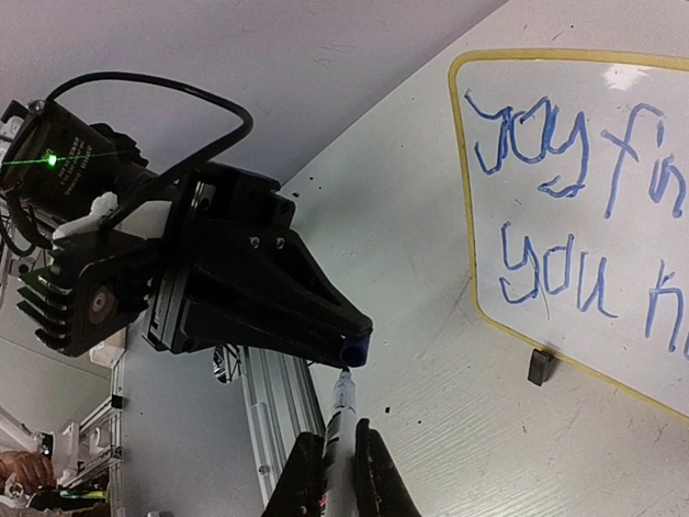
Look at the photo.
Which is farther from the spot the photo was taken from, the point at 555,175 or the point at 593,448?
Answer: Out of the point at 555,175 and the point at 593,448, the one further from the camera is the point at 593,448.
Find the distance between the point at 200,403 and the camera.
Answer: By my estimate, the point at 200,403 is 52 cm from the camera.
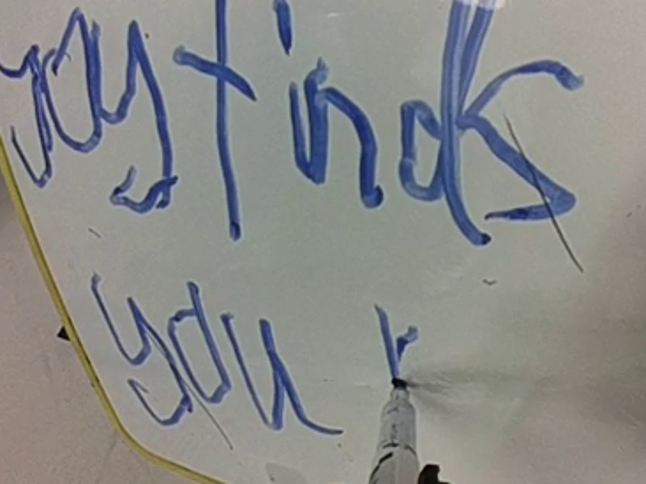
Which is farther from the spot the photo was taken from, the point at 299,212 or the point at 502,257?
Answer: Out of the point at 299,212 and the point at 502,257, the one further from the camera is the point at 299,212.
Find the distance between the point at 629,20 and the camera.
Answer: By my estimate, the point at 629,20 is 9 cm from the camera.
